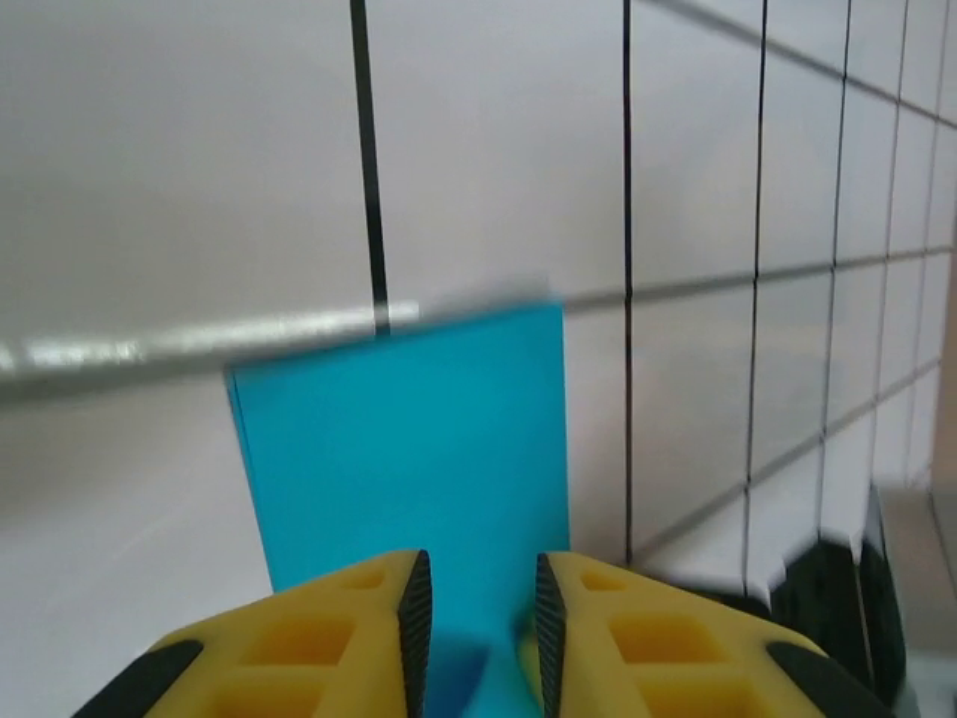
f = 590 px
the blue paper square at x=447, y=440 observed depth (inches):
6.2
